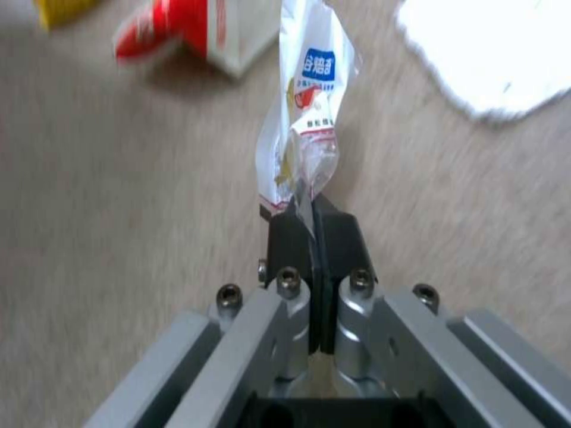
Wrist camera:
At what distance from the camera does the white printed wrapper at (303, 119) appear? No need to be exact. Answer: 14 cm
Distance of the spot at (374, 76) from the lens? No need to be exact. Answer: 21 cm
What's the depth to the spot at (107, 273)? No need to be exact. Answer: 15 cm
